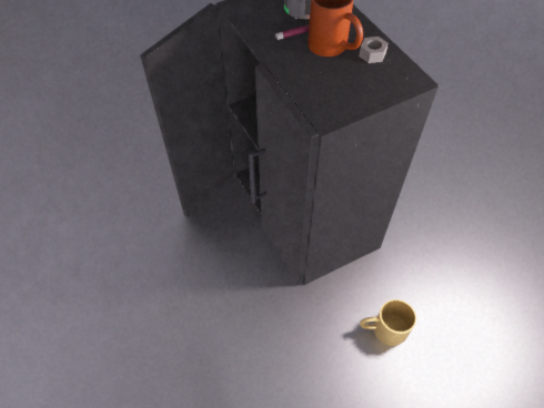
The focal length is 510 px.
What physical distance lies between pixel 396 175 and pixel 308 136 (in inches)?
11.23

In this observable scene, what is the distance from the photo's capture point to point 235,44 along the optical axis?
1035 mm

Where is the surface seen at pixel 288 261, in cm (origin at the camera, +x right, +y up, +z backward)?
(3.7, -13.2, -117.5)

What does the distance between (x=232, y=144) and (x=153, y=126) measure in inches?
13.02

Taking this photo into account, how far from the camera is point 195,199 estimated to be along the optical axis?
1.272 meters

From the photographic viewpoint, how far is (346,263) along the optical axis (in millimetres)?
1211

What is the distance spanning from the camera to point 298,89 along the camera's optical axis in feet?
2.687

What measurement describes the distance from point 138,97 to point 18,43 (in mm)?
528

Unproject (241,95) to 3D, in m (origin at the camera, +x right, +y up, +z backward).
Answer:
(-0.070, 0.245, -1.153)

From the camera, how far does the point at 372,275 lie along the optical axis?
120.2 centimetres

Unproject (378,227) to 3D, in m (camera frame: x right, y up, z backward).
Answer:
(0.232, -0.053, -1.137)

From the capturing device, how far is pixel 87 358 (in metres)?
1.086

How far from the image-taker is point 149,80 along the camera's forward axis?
0.914 m

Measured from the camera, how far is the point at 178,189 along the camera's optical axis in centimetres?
119.4

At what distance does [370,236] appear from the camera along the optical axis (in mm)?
1155

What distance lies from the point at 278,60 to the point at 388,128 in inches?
8.39
